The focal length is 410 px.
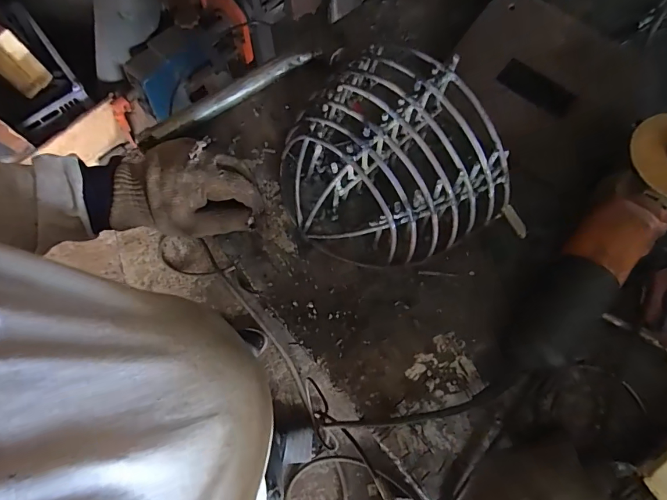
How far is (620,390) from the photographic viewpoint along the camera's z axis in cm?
40.2

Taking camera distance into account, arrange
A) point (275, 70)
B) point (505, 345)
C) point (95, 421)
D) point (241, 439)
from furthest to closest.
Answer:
point (275, 70)
point (505, 345)
point (241, 439)
point (95, 421)

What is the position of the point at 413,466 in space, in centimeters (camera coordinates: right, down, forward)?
(7.4, 19.9, 37.2)

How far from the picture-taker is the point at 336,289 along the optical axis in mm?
419

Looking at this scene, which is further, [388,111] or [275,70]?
[275,70]

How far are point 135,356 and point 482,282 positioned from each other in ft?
1.098

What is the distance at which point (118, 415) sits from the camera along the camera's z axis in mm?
227

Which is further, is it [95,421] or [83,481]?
[95,421]

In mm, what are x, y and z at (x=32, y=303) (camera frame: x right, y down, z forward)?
(-169, 30, 228)

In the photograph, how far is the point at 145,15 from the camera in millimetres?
1129

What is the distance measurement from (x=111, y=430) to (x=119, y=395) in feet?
0.068

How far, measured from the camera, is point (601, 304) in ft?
1.260

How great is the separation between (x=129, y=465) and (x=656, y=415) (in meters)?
0.461

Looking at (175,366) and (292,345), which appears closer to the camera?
(175,366)

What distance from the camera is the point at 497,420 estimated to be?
15.31 inches

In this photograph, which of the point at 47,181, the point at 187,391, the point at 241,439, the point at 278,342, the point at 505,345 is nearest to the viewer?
the point at 187,391

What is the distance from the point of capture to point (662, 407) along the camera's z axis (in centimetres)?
39.8

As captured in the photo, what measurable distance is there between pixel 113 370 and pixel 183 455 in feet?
0.218

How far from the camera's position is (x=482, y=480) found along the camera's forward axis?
1.065 feet

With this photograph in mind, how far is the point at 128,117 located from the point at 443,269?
1107 millimetres

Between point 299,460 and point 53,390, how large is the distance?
3.447 ft

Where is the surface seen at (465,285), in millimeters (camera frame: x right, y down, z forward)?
(140, 37, 431)

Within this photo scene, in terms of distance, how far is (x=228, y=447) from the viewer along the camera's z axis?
283 millimetres
